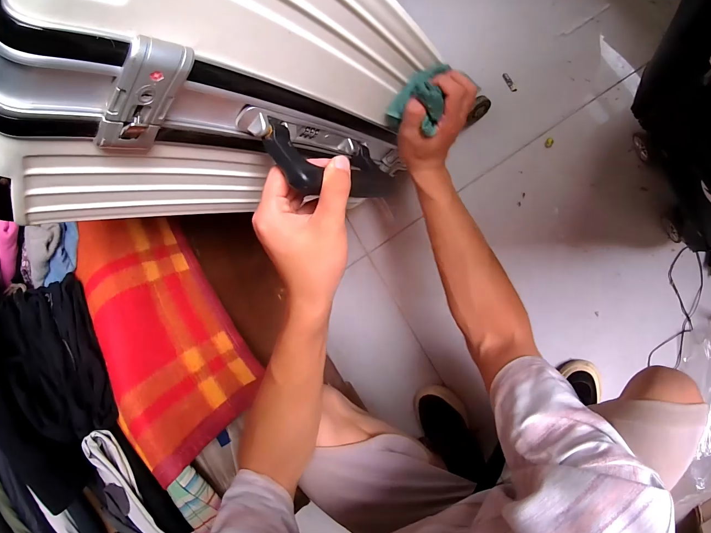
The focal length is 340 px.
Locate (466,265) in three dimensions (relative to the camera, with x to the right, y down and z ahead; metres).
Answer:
(0.125, 0.000, 0.363)

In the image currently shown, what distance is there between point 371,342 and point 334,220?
524mm

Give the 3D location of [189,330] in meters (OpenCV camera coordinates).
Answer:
(-0.280, 0.110, 0.508)

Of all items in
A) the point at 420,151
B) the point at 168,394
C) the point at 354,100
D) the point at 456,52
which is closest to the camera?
the point at 354,100

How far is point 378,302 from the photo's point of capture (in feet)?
2.322

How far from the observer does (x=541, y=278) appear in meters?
0.537

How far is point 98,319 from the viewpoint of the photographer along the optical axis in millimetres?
408

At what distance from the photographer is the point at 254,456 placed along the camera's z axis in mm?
302

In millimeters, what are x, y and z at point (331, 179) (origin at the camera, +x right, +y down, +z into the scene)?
(-18, -63, 240)

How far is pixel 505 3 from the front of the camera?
47.0 centimetres

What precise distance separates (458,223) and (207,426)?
1.514 ft

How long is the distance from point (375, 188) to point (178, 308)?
17.72 inches

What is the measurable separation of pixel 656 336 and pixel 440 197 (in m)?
0.518

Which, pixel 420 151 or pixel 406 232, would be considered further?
pixel 406 232

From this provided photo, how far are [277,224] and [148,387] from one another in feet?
1.172

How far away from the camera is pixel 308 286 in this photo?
10.24 inches

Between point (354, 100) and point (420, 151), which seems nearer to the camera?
point (354, 100)

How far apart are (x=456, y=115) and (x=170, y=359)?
0.524 m

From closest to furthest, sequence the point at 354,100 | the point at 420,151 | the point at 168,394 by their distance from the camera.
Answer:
the point at 354,100, the point at 420,151, the point at 168,394

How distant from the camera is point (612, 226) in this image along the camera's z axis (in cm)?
46.0

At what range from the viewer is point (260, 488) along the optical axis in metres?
0.278

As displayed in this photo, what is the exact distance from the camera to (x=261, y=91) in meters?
0.221
